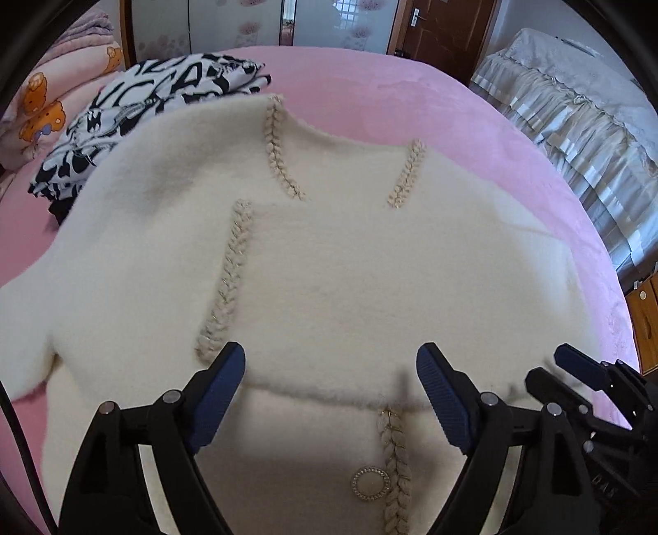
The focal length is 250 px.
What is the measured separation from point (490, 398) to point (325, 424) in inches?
3.70

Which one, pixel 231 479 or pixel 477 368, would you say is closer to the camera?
pixel 231 479

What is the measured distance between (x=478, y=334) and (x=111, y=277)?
28.8 centimetres

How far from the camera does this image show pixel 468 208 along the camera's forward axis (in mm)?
237

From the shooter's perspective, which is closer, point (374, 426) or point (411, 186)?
point (374, 426)

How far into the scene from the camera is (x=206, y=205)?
191mm

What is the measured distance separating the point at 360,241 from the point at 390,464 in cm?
16.1

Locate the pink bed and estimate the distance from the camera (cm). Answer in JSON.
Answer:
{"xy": [411, 103], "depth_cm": 42.6}

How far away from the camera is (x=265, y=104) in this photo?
19.0cm

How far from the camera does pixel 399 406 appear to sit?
13.6cm

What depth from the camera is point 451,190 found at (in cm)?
24.6

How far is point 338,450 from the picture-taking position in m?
0.121

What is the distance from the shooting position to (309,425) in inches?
5.01

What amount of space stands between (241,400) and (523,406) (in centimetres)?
20.6

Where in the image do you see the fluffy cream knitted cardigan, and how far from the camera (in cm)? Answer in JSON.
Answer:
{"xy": [349, 264], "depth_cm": 18.6}

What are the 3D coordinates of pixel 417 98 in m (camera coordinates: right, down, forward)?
(0.212, -0.423, 0.456)

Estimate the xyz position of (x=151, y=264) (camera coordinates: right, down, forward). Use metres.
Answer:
(-0.134, -0.012, 0.159)

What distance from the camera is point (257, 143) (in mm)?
214

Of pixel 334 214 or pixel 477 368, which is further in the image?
pixel 334 214
